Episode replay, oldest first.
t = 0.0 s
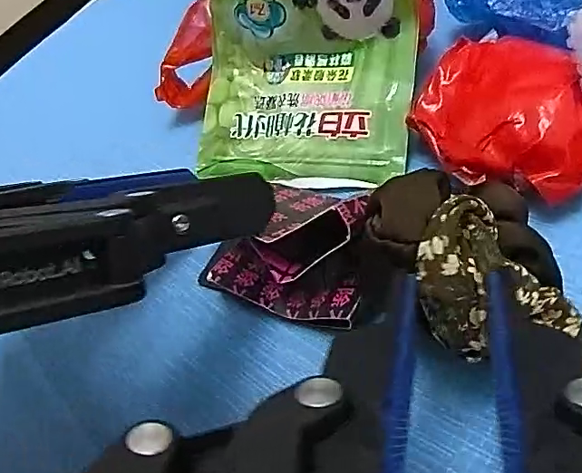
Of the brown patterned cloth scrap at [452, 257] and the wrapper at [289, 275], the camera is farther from the wrapper.
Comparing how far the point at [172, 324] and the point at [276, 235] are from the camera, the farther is the point at [172, 324].
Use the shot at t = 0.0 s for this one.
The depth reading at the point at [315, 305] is 178 mm.
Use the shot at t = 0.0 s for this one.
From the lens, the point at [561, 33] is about 198 mm away.
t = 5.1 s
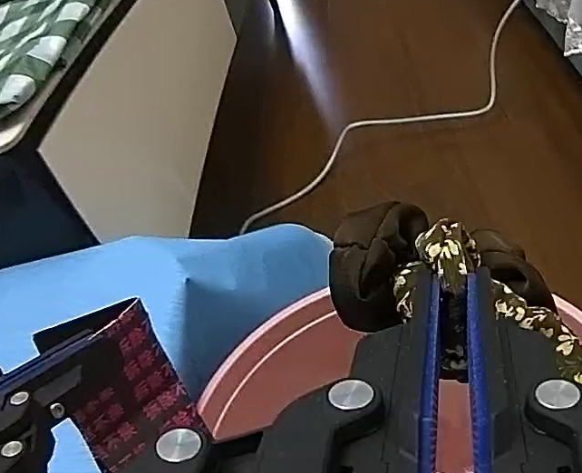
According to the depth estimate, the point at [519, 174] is 721 mm from the camera.
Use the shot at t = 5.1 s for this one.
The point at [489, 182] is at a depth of 732 mm.
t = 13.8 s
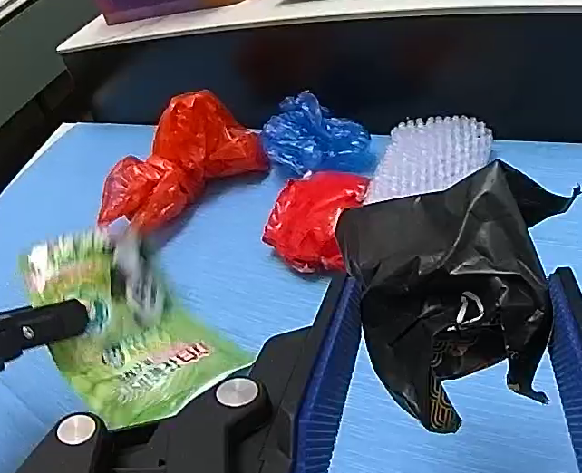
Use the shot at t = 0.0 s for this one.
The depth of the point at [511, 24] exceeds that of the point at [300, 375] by 36 mm.
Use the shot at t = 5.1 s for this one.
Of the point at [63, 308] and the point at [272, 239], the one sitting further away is the point at [272, 239].
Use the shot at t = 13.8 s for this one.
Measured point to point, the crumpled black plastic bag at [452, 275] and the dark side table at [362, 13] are 269 mm apart.
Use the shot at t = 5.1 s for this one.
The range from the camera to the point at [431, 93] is 921 mm.
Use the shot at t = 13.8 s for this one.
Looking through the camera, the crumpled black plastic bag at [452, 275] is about 111 mm away.
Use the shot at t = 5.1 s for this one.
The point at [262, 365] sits 337 mm from the camera.
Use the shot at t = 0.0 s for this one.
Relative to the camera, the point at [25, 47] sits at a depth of 1156 mm.
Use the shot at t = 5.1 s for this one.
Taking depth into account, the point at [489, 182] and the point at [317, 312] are 483 mm apart.
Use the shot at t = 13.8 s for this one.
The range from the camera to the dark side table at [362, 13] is 334 mm.
